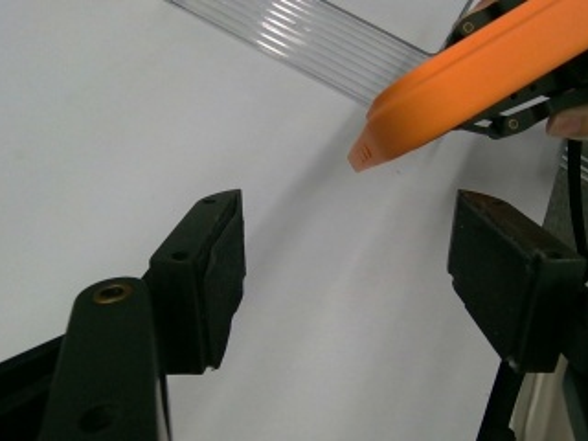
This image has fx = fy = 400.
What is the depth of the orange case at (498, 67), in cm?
9.4
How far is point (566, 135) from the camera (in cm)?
20.5
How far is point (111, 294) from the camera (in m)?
0.07
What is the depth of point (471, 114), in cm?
9.4
